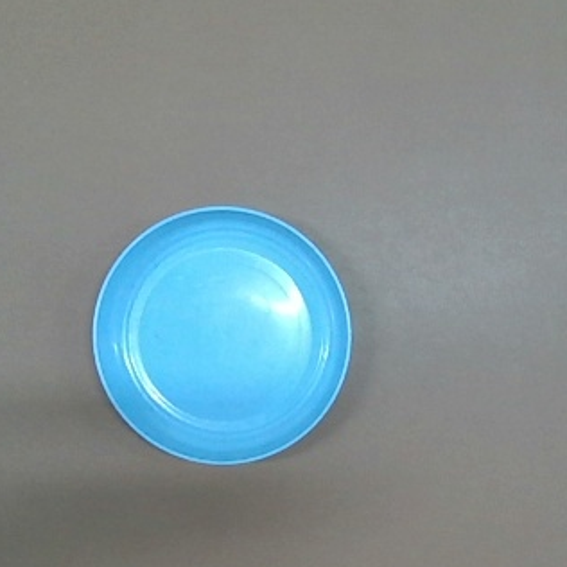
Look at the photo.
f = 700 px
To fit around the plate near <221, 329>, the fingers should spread 0.197 metres.
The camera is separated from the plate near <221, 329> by 0.545 metres.
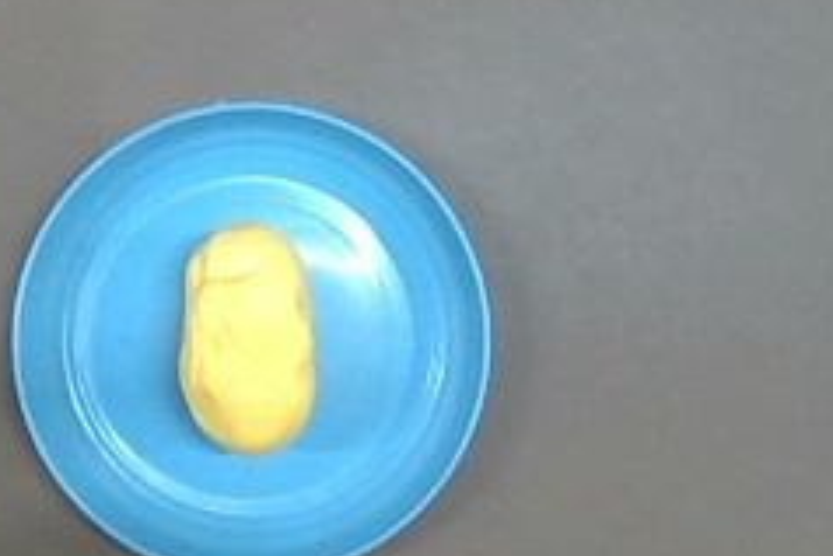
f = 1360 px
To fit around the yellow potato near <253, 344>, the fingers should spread 0.051 metres.
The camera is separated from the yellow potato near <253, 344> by 0.521 metres.
